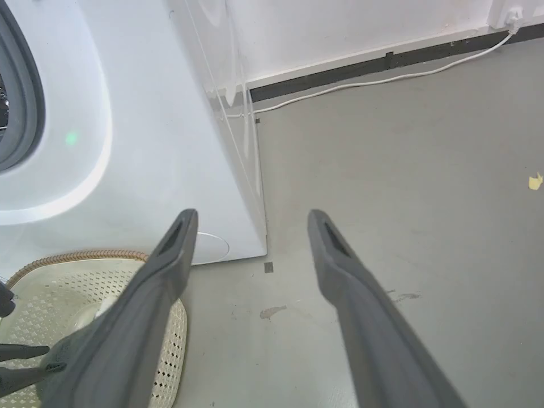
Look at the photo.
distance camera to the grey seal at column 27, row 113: 25 centimeters
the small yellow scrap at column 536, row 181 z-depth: 53 centimeters
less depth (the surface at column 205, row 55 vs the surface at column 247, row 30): the surface at column 205, row 55
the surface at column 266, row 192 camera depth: 63 centimeters
